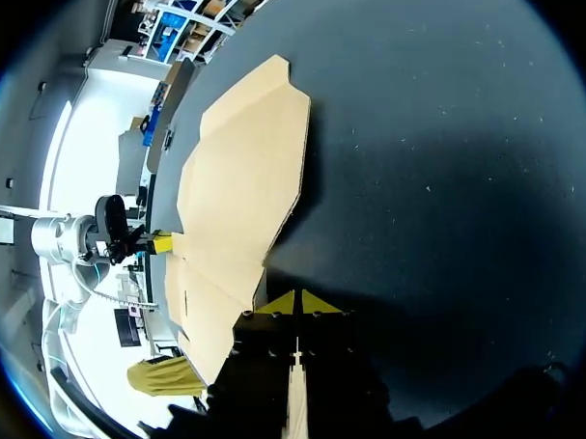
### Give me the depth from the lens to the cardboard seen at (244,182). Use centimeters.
Along the camera's viewing axis, the cardboard seen at (244,182) is 15.3 centimeters out.

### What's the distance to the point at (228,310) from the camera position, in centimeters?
In this image, the depth of the point at (228,310) is roughly 16.3 centimeters.

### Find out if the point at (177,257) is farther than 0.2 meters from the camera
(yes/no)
yes

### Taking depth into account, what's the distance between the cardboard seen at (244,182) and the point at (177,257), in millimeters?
The real-world distance between the cardboard seen at (244,182) and the point at (177,257) is approximately 217 millimeters.

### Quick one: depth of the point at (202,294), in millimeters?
In camera coordinates, the point at (202,294) has a depth of 208 millimeters.

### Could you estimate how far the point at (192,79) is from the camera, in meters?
The range from the camera to the point at (192,79) is 1.637 meters.

